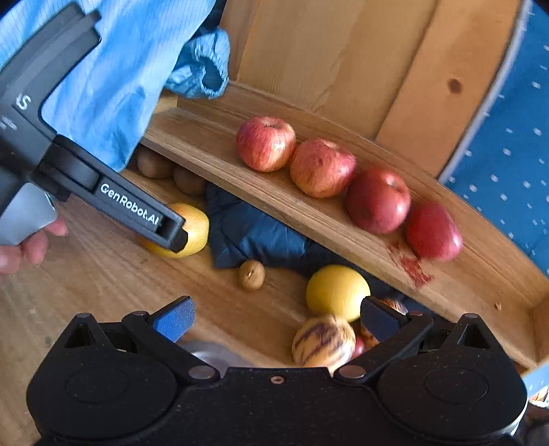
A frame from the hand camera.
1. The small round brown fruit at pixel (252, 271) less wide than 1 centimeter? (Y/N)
N
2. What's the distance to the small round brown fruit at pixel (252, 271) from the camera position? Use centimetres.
24.0 centimeters
